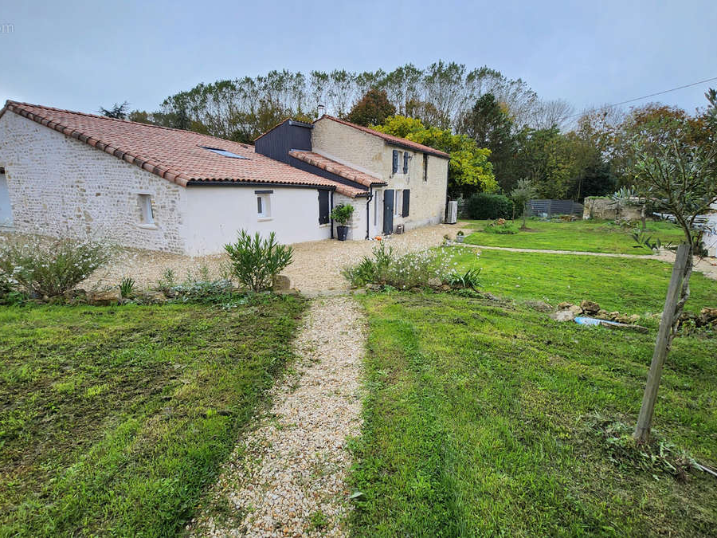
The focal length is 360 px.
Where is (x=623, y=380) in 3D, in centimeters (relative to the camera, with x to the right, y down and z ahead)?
(268, 113, 371)

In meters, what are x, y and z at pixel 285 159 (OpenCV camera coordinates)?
(-3.66, -5.46, 17.98)

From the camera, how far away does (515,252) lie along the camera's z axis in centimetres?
1430

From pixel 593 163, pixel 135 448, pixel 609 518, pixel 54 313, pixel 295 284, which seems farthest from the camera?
pixel 593 163

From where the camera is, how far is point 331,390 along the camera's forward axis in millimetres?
3684

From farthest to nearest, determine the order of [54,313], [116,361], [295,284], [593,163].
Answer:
[593,163] → [295,284] → [54,313] → [116,361]

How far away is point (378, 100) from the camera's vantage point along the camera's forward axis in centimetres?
2924

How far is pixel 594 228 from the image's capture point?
73.3ft

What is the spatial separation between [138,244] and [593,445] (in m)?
12.9

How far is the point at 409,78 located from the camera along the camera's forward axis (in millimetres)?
33349

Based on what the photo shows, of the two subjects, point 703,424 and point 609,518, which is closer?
point 609,518

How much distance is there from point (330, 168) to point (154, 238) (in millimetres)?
8584

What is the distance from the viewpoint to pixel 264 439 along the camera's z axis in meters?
2.89

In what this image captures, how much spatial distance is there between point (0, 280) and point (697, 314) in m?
11.9

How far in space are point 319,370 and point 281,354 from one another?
0.58 m

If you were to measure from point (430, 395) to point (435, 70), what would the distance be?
36023mm

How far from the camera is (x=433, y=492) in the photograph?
7.67 feet

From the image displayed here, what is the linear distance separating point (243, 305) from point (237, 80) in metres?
34.8

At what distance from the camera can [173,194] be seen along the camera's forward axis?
34.9ft

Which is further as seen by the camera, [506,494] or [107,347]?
[107,347]

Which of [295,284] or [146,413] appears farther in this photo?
[295,284]

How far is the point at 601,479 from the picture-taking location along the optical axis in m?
2.39

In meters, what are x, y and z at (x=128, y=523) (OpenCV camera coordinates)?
(-1.30, 1.43, 2.02)
